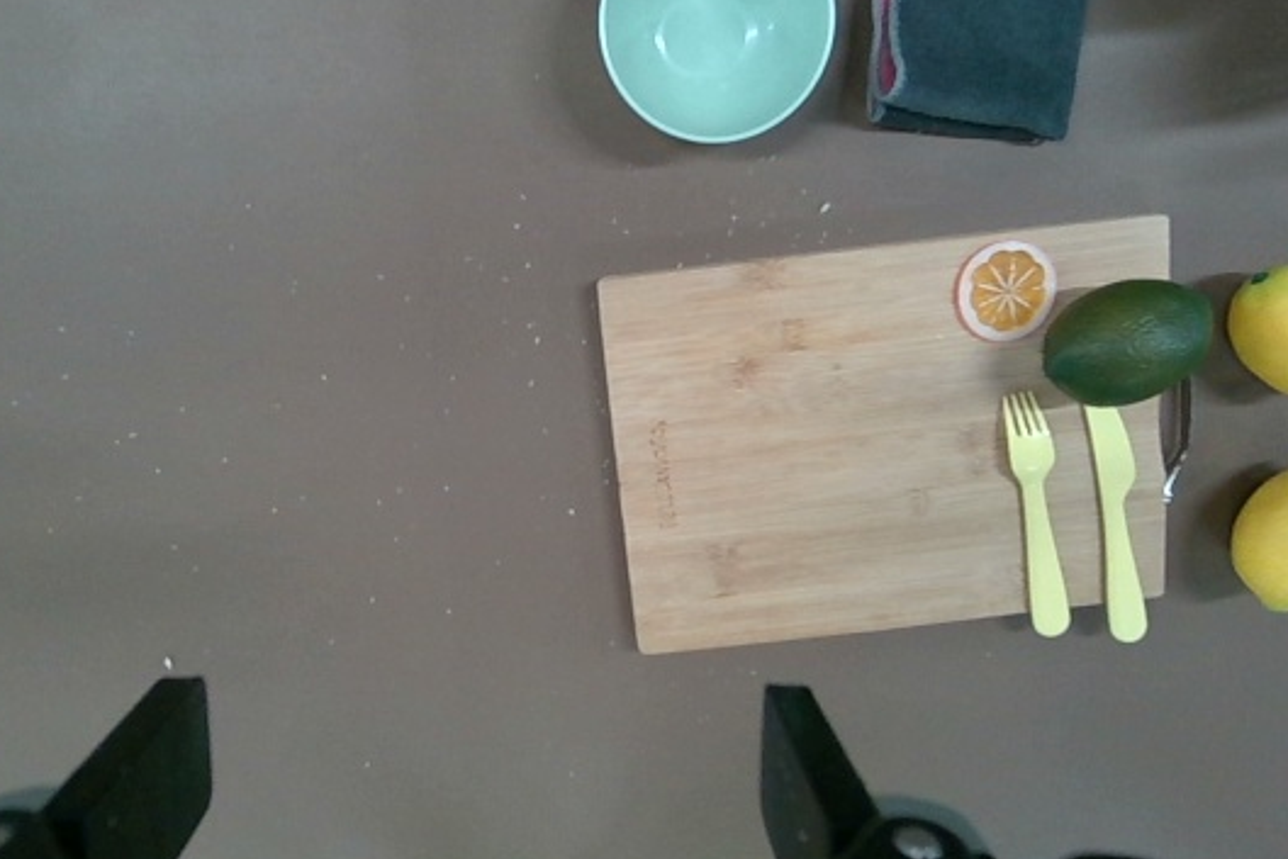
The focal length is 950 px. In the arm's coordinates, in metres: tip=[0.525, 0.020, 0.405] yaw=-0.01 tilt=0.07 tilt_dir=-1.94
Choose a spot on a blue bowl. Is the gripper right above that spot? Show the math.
Blue bowl: pixel (714, 6)
Where the gripper would land: (547, 343)
Offset right in the picture: about 0.093 m
Offset up in the picture: about 0.188 m
Picture right, in the arm's axes = (cos(yaw), sin(yaw)) = (cos(-0.01), sin(-0.01)) = (1.000, -0.010)
Picture up, in the arm's axes = (-sin(yaw), cos(yaw)) = (0.010, 1.000)
Move = offset right * picture right + offset up * picture up = 0.093 * (1.000, -0.010) + 0.188 * (0.010, 1.000) = (0.095, 0.187) m
New position = tip + move = (0.525, 0.020) + (0.095, 0.187) = (0.620, 0.207) m
Length of the move = sqrt(0.095^2 + 0.187^2) = 0.210 m
Lined up (within 0.02 m)? 0.210 >= 0.02, so no
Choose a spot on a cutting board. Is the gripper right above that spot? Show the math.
Cutting board: pixel (819, 487)
Where the gripper would land: (547, 343)
Offset right in the picture: about 0.163 m
Offset up in the picture: about -0.087 m
Picture right, in the arm's axes = (cos(yaw), sin(yaw)) = (cos(-0.01), sin(-0.01)) = (1.000, -0.010)
Picture up, in the arm's axes = (-sin(yaw), cos(yaw)) = (0.010, 1.000)
Move = offset right * picture right + offset up * picture up = 0.163 * (1.000, -0.010) + (-0.087) * (0.010, 1.000) = (0.162, -0.089) m
New position = tip + move = (0.525, 0.020) + (0.162, -0.089) = (0.687, -0.069) m
Length of the move = sqrt(0.162^2 + (-0.089)^2) = 0.185 m
Lined up (within 0.02 m)? 0.185 >= 0.02, so no
